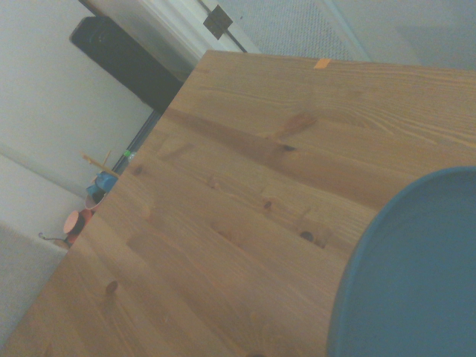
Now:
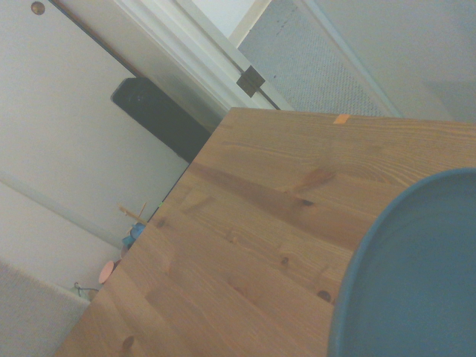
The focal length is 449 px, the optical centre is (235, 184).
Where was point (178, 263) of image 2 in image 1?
[159, 210]
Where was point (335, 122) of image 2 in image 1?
[315, 66]
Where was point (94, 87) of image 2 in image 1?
[50, 27]
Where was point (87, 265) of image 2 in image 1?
[53, 214]
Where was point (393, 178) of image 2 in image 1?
[374, 123]
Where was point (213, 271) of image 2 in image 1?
[195, 217]
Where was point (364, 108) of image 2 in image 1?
[332, 53]
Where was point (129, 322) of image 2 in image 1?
[111, 267]
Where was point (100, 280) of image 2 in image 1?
[64, 230]
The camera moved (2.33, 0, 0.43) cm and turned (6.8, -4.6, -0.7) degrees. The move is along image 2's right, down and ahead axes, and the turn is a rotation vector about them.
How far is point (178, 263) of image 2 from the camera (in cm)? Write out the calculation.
Same point in image 1: (159, 210)
Lens distortion: small
Corrected for the turn = (159, 210) rotated by (-6.8, 4.6, 0.7) degrees = (194, 263)
Disparity in x = 194 - 178 = 16 px
Pixels from centre = 194 - 235 = -41 px
Depth = (focal length * move right - pixels from centre * move ahead) / disparity = (449 * 2.33 - (-41) * 0.43) / 16 = (1046.17 - (-17.63)) / 16 = 1063.8 / 16 = 66.5 cm
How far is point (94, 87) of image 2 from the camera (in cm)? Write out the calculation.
Same point in image 1: (50, 27)
Lens distortion: small
Corrected for the turn = (50, 27) rotated by (-6.8, 4.6, 0.7) degrees = (98, 86)
Disparity in x = 98 - 94 = 4 px, too small to triangulate
Depth ≈ 228.0 cm
